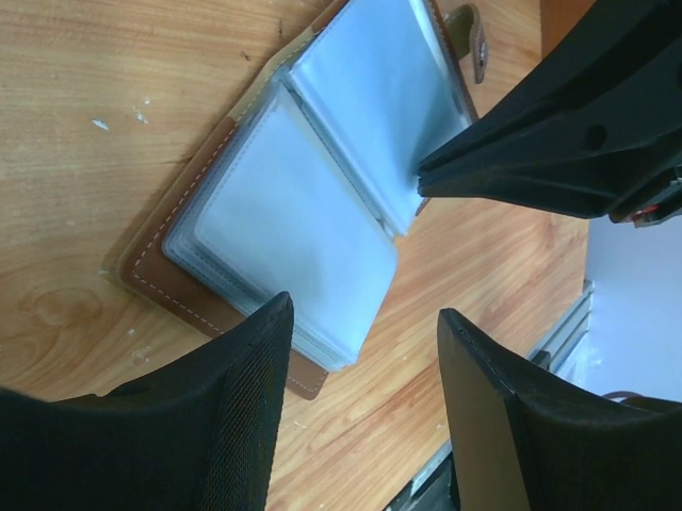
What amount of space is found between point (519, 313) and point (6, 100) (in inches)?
14.69

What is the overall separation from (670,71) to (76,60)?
15.0cm

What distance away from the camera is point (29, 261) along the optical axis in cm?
11.2

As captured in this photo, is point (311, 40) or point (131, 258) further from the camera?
point (311, 40)

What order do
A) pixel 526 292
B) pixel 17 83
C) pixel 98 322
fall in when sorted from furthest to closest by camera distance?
pixel 526 292, pixel 98 322, pixel 17 83

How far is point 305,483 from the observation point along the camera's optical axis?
0.201m

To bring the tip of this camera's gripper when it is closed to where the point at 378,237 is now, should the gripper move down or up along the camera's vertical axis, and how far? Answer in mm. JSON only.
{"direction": "up", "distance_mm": 27}

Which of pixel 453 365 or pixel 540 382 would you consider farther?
pixel 453 365

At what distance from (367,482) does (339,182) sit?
0.533 feet

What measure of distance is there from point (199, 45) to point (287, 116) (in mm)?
32

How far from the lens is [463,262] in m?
0.289

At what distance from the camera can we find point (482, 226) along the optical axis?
30.2 centimetres

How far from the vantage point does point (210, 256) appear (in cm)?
13.2

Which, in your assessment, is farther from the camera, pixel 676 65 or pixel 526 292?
pixel 526 292

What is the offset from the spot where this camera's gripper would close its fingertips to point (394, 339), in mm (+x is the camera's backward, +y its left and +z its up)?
(-91, -20, -24)

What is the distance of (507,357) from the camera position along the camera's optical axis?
3.91 inches

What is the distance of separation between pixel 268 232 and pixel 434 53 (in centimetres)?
10.8

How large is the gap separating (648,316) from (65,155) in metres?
0.673

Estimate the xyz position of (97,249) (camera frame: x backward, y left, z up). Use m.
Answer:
(-0.123, 0.063, 0.001)

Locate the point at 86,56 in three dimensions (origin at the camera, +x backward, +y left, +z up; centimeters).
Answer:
(-11.5, 6.1, 4.8)

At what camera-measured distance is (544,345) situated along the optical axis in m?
0.465

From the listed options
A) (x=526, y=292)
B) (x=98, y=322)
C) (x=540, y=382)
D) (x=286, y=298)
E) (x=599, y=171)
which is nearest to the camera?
(x=540, y=382)

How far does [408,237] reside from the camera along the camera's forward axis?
0.773 feet

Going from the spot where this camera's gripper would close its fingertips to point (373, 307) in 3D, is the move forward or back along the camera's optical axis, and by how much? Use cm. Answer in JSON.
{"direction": "forward", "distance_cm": 4.4}

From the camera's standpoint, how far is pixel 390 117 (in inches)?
7.35

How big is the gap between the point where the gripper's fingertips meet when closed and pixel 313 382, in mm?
56

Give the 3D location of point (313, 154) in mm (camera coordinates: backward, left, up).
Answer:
(-158, 9, 34)
